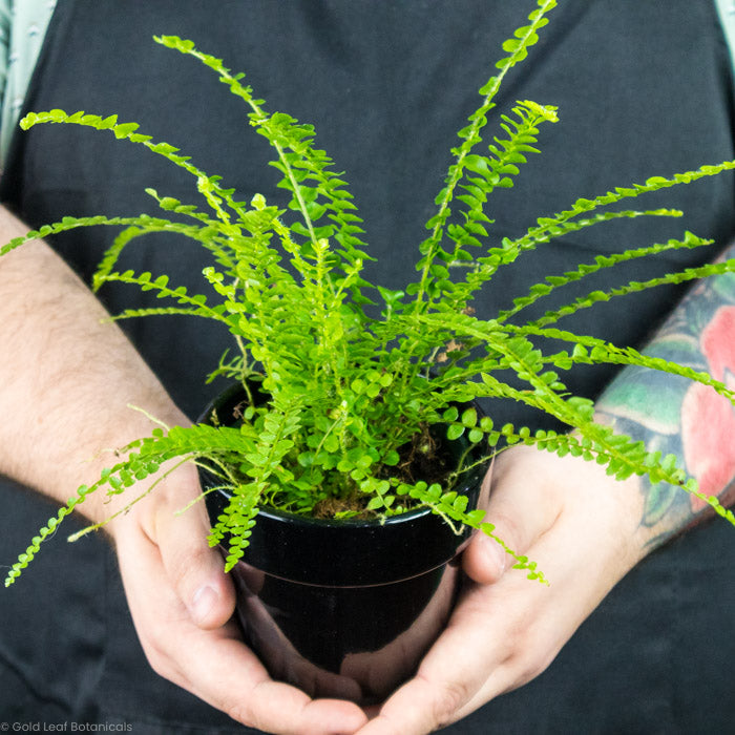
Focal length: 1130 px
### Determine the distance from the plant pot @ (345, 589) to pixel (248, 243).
14.5 cm

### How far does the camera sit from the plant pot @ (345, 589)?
45.1 cm

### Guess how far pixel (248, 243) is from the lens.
40.3 cm

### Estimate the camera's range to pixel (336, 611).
46.4 cm

